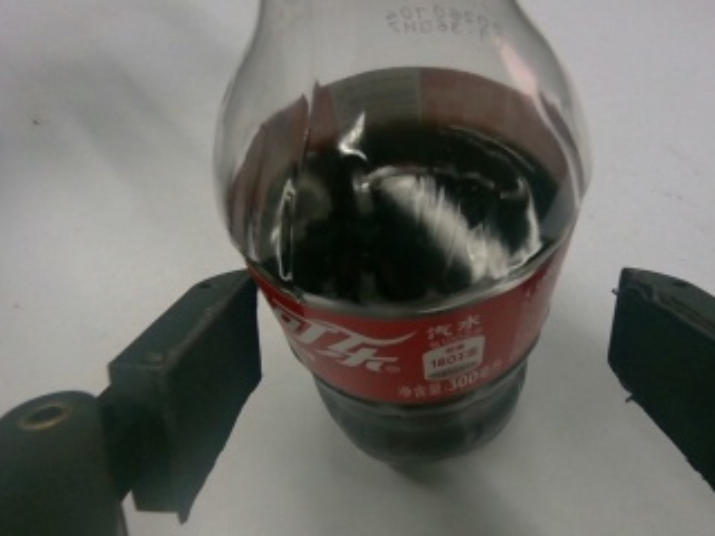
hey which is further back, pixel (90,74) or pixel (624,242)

Pixel (90,74).

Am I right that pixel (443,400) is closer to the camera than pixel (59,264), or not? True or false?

True.

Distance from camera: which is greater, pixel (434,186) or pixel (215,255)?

Pixel (215,255).

